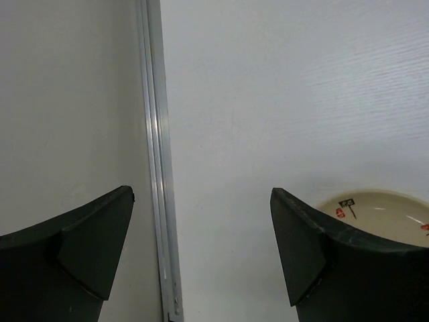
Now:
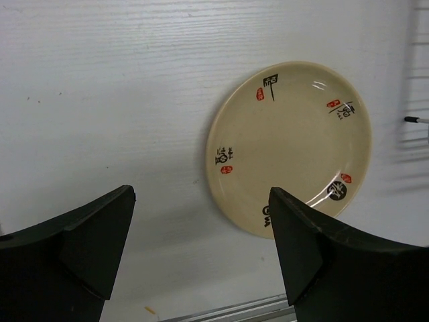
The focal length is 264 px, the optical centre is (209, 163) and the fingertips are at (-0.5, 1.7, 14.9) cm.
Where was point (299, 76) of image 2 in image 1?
[381, 202]
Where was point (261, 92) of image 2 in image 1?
[341, 212]
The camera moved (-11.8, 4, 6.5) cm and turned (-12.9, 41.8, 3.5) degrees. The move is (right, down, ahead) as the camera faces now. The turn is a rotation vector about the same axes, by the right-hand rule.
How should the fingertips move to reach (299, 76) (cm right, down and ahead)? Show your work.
Match in image 1: (381, 202)
Lens distortion: small
Without the rotation = (381, 202) rotated by (12.9, -41.8, -3.5) degrees = (168, 135)
Parallax in x = 168 - 299 = -131 px
Pixels from centre = 168 - 209 = -41 px
Depth = (focal length * move right - pixels from centre * move ahead) / parallax = (264 * (-11.8) - (-41) * 6.5) / (-131) = (-3115.2 - (-266.5)) / (-131) = -2848.7 / (-131) = 21.7 cm
Right of the camera = (x - centre x) * depth / focal length = (299 - 209) * 21.7 / 264 = 7.4 cm
Down from the camera = (y - centre y) * depth / focal length = (76 - 163) * 21.7 / 264 = -7.2 cm
Offset = (right, down, depth) - fingertips = (7.4, -7.2, 21.7) - (-0.5, 1.7, 14.9) = (7.9, -8.9, 6.8) cm
Between the fingers? no
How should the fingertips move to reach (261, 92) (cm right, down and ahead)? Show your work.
Match in image 1: (341, 212)
Lens distortion: small
Without the rotation = (341, 212) rotated by (12.9, -41.8, -3.5) degrees = (137, 146)
Parallax in x = 137 - 261 = -124 px
Pixels from centre = 137 - 209 = -72 px
Depth = (focal length * move right - pixels from centre * move ahead) / parallax = (264 * (-11.8) - (-72) * 6.5) / (-124) = (-3115.2 - (-468)) / (-124) = -2647.2 / (-124) = 21.3 cm
Right of the camera = (x - centre x) * depth / focal length = (261 - 209) * 21.3 / 264 = 4.2 cm
Down from the camera = (y - centre y) * depth / focal length = (92 - 163) * 21.3 / 264 = -5.7 cm
Offset = (right, down, depth) - fingertips = (4.2, -5.7, 21.3) - (-0.5, 1.7, 14.9) = (4.7, -7.4, 6.4) cm
Between the fingers? no
